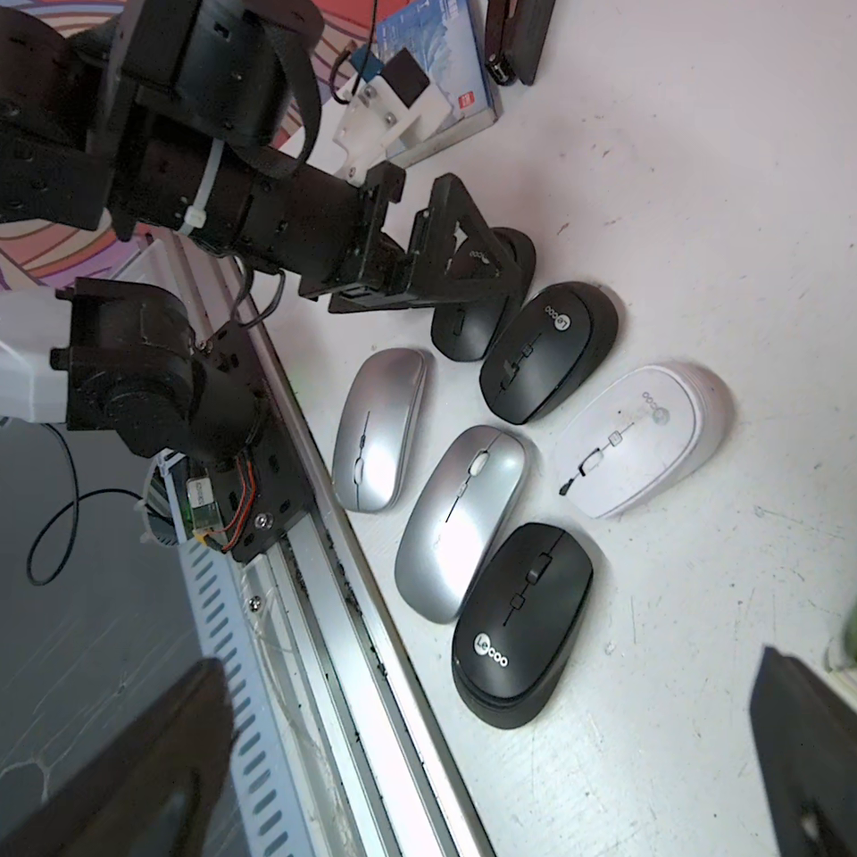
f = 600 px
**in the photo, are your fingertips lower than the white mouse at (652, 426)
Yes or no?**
Yes.

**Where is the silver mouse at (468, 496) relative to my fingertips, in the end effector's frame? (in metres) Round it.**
In the end effector's own frame, reaching the silver mouse at (468, 496) takes a move of 0.02 m left, 0.15 m down and 0.23 m forward.

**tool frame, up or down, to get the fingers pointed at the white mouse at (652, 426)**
To aim directly at the white mouse at (652, 426), the end effector must shift, in its own frame, down.

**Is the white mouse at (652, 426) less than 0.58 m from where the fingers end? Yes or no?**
Yes.

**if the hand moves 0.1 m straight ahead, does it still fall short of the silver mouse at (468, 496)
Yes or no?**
Yes.

